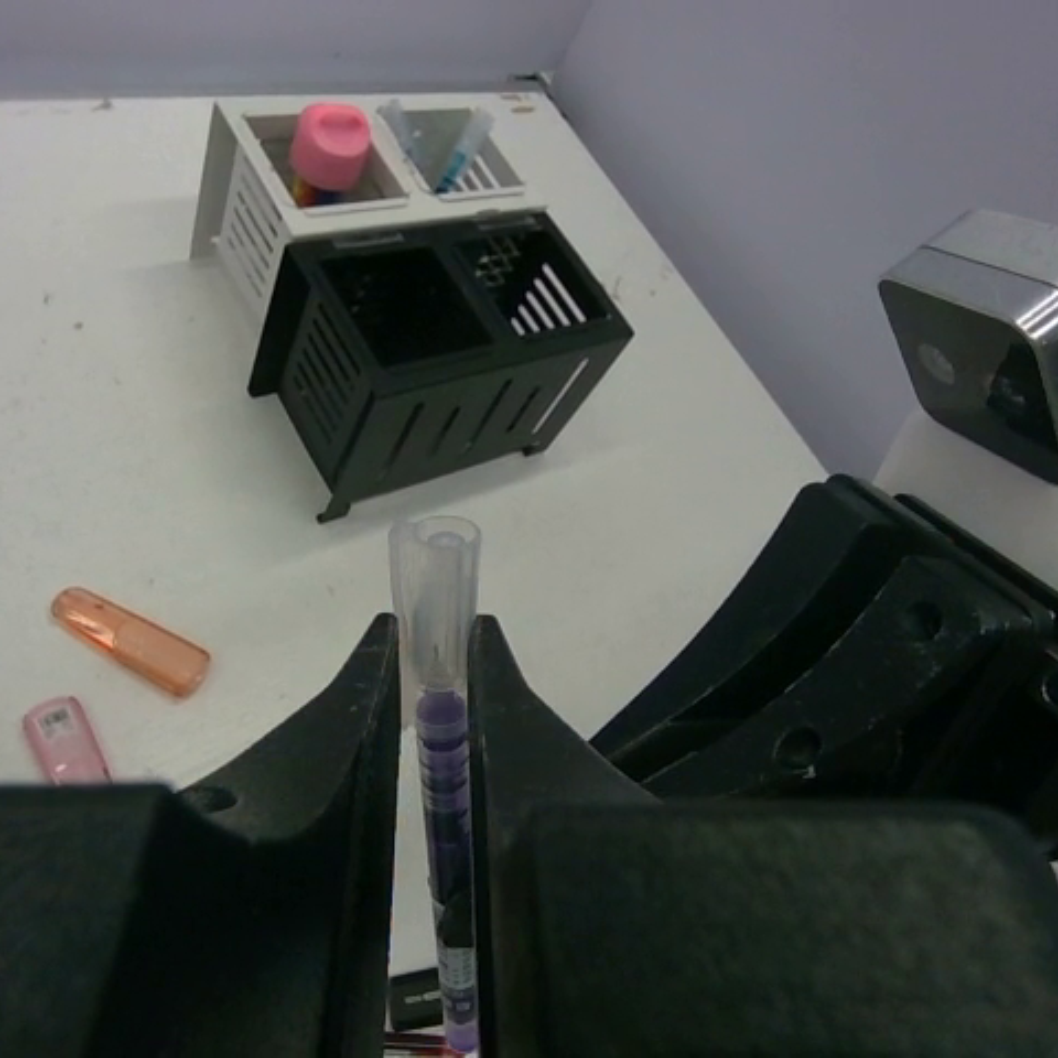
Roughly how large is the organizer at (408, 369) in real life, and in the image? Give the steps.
True span ~ 21.5 cm
Edges: (278, 392), (601, 287)
Apparent span = sqrt((601 - 278)**2 + (392 - 287)**2) = 340 px
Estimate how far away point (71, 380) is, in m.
0.518
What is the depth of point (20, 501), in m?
0.469
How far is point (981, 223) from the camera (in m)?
0.161
